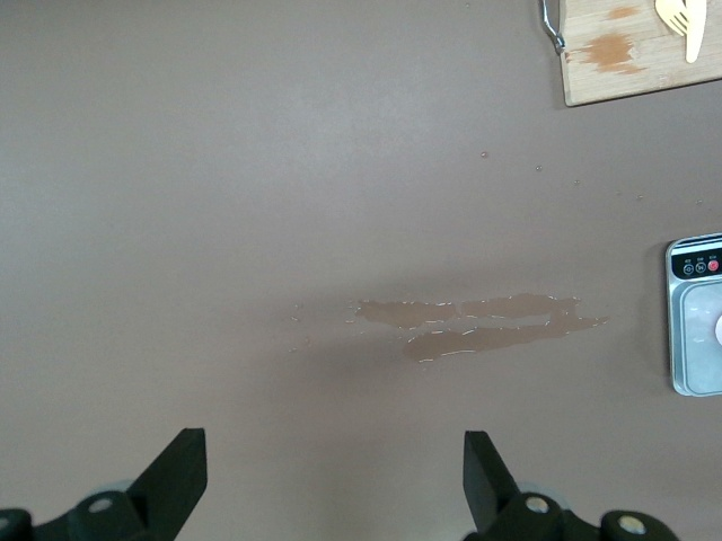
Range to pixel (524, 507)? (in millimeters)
Close to 103 mm.

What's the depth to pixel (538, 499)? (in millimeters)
103 mm from the camera.

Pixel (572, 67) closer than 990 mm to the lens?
Yes.

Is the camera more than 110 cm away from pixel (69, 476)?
No.

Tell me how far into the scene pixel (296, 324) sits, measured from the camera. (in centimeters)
Roughly 56.4 cm from the viewpoint.

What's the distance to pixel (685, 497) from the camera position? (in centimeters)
60.0 cm from the camera.

